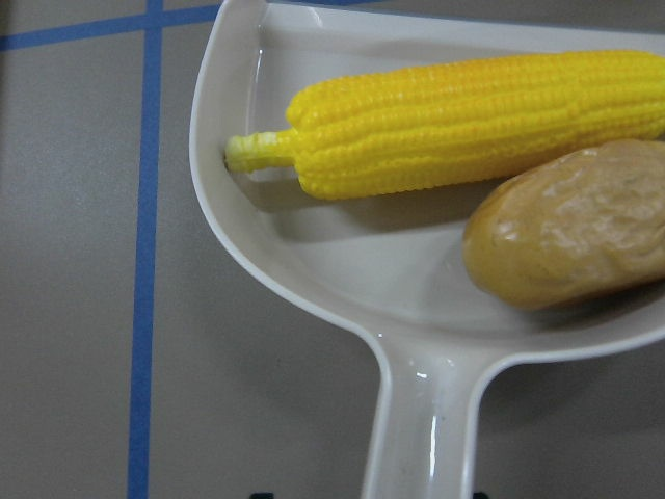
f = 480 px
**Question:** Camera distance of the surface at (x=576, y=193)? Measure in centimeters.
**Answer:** Roughly 16.7 cm.

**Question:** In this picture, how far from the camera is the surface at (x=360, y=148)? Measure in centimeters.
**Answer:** That's 18.7 cm.

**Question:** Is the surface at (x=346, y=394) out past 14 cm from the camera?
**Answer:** yes

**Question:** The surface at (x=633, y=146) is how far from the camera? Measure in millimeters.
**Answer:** Depth: 172 mm.

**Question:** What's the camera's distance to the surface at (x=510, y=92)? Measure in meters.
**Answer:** The surface at (x=510, y=92) sits about 0.183 m away.

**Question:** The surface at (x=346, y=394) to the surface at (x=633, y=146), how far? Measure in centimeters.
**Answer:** approx 14.9 cm

